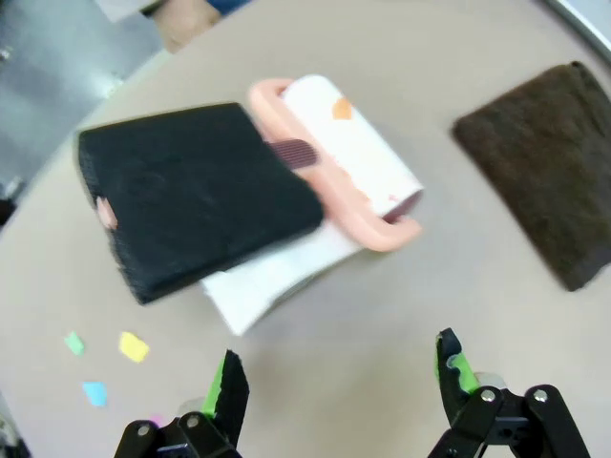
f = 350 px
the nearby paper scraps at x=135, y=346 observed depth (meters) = 0.25
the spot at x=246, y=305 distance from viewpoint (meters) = 0.22
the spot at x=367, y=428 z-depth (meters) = 0.22
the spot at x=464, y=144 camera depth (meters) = 0.24
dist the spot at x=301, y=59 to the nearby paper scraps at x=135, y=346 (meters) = 0.28
